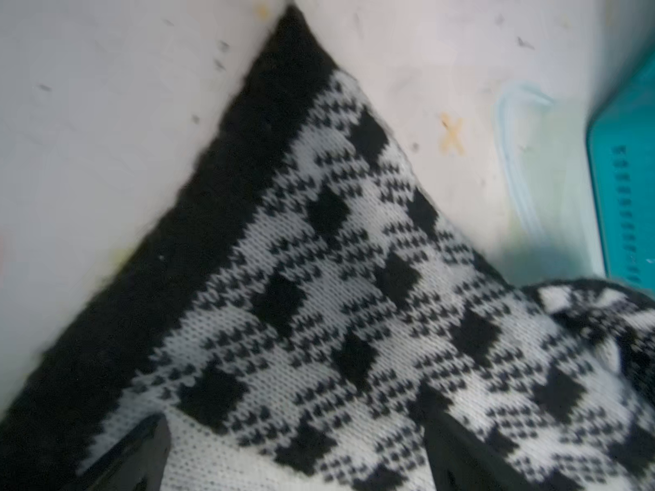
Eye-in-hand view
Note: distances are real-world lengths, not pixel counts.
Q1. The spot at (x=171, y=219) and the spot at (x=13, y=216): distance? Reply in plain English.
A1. Straight-line distance, the spot at (x=171, y=219) to the spot at (x=13, y=216): 4.0 cm.

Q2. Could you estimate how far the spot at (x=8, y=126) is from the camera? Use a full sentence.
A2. The distance between the camera and the spot at (x=8, y=126) comes out to 6.6 cm.

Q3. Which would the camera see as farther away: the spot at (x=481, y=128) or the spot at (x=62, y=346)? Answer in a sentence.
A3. Comparing how far the spot at (x=481, y=128) and the spot at (x=62, y=346) are from the camera, the farther is the spot at (x=481, y=128).

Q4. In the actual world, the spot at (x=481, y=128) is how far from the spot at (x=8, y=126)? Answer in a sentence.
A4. The actual distance between the spot at (x=481, y=128) and the spot at (x=8, y=126) is close to 21.2 cm.

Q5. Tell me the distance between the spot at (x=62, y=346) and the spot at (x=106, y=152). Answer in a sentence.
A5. In the real scene, the spot at (x=62, y=346) and the spot at (x=106, y=152) are separated by 5.6 cm, point to point.

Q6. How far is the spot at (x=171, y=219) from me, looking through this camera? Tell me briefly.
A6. The depth of the spot at (x=171, y=219) is 8.7 cm.

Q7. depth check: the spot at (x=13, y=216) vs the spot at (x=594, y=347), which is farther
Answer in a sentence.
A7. Checking the spot at (x=13, y=216) against the spot at (x=594, y=347), the farther from the camera turns out to be the spot at (x=594, y=347).

